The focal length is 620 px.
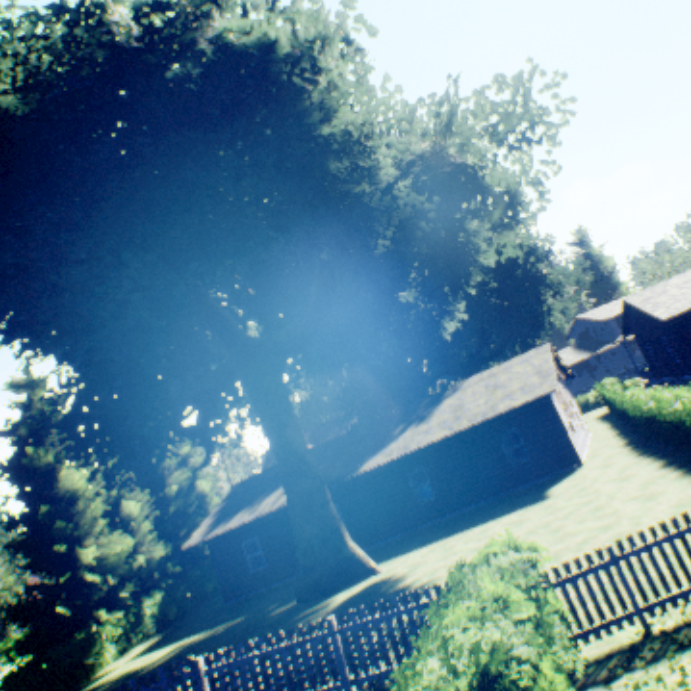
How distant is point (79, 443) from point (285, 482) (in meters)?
8.93

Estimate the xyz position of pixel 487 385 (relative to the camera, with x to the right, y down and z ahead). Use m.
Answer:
(7.58, 1.96, 32.42)

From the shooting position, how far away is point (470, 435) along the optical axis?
99.3ft

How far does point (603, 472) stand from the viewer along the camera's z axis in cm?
2456

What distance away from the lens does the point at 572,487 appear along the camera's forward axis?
79.9 feet

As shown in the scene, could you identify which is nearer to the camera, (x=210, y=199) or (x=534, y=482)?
(x=210, y=199)

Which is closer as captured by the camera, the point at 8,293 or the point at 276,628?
the point at 276,628

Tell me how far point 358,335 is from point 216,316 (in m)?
6.70

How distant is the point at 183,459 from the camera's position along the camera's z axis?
52.3 metres

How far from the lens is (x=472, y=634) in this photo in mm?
6769

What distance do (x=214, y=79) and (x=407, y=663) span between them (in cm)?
1691

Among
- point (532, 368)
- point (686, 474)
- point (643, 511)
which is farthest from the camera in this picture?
point (532, 368)

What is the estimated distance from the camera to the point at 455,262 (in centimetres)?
2658

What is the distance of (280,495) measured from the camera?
113 feet

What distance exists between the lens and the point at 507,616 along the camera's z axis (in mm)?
6984

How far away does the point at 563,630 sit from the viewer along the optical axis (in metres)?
9.38

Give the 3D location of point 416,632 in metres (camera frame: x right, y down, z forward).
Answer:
(1.28, 4.73, 11.20)

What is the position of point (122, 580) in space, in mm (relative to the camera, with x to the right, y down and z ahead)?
(-11874, 12345, 37268)

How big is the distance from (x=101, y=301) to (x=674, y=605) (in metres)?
19.6

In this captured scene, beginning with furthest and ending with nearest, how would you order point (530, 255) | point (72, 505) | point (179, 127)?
point (530, 255) > point (72, 505) > point (179, 127)

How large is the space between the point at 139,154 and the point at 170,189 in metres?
2.50

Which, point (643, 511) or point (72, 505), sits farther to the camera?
point (72, 505)

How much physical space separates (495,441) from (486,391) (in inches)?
117
